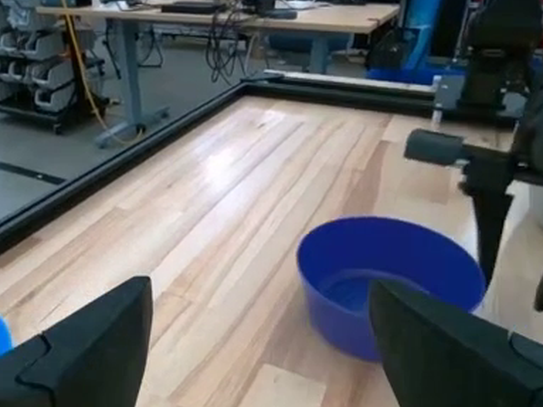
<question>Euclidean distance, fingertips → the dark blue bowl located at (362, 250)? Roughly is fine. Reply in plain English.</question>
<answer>27 centimetres in a straight line.</answer>
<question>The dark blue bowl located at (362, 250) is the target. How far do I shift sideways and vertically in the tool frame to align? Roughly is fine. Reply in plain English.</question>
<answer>You'd move 10 centimetres right and 9 centimetres down.</answer>
